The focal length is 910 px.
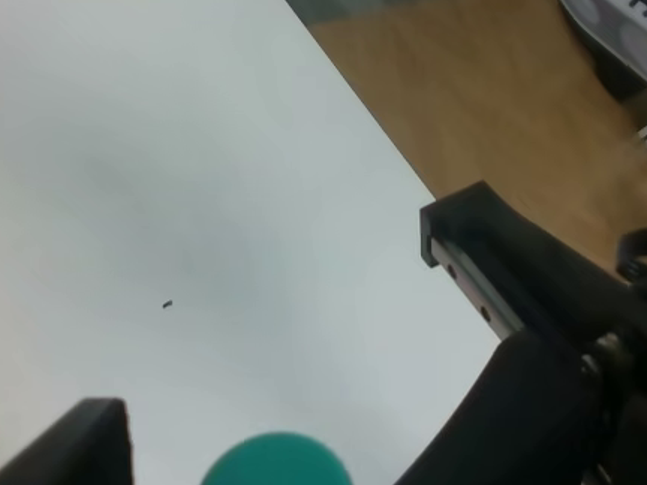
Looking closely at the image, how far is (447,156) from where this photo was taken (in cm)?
262.3

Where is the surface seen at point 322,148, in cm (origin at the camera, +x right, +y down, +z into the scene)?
(-0.1, -6.6, 63.9)

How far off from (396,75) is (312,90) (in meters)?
2.054

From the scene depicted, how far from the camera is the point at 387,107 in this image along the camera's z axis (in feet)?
8.314

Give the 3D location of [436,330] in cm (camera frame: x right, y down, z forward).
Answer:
(7.7, 6.0, 61.6)

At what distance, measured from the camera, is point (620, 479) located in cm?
11.9

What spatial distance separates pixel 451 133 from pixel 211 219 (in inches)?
88.98

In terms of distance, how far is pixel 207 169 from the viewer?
0.543 meters

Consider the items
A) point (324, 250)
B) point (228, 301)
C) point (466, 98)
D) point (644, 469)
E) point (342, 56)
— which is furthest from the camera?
point (466, 98)

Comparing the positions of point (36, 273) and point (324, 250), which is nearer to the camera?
point (36, 273)

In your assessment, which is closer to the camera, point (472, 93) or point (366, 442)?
point (366, 442)

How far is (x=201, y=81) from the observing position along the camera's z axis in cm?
58.6

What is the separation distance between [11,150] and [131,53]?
12.9 cm

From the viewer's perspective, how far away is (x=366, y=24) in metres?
2.721

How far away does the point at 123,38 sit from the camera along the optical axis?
55.6 cm

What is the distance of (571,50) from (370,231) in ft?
11.653

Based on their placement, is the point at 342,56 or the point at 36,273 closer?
the point at 36,273

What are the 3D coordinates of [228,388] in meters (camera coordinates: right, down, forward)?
(-0.048, 0.074, 0.463)

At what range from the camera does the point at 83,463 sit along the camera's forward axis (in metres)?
0.104

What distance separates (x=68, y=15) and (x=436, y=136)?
2171 mm

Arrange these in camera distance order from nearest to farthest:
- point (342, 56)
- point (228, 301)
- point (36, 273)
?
point (36, 273) < point (228, 301) < point (342, 56)

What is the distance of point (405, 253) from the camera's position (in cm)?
63.8

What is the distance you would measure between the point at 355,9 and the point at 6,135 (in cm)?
238.0
